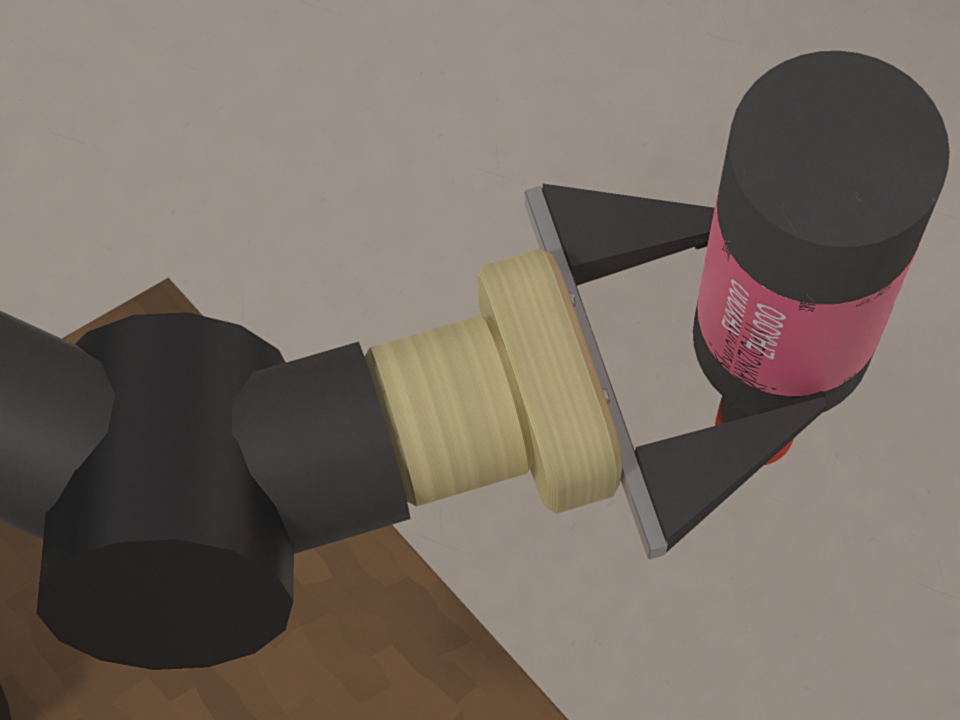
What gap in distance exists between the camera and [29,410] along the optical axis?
0.637 meters

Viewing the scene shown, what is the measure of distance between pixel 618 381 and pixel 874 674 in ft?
1.302

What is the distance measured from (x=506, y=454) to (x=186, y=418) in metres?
0.099

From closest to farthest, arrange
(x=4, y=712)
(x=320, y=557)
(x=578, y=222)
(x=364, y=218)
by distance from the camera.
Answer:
(x=578, y=222) < (x=4, y=712) < (x=320, y=557) < (x=364, y=218)

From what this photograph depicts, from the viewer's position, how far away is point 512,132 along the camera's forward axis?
7.629 feet

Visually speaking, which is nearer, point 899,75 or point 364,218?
point 899,75

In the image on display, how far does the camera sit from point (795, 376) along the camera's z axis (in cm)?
65.9

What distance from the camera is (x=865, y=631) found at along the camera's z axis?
194.5cm

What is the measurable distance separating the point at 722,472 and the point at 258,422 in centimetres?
14.5

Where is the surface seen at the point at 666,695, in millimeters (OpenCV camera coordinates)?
(168, 302, 1906)

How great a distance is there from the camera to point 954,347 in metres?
2.143

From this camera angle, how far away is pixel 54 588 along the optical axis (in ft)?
2.070

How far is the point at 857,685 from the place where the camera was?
6.271ft

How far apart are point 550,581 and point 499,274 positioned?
133.4 cm

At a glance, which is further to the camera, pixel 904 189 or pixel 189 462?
pixel 189 462

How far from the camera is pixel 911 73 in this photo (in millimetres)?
2377

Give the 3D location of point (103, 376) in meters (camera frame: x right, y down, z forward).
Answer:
(-0.116, 0.005, 0.652)

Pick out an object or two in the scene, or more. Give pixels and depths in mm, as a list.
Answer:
- bottle (814, 228): 570 mm
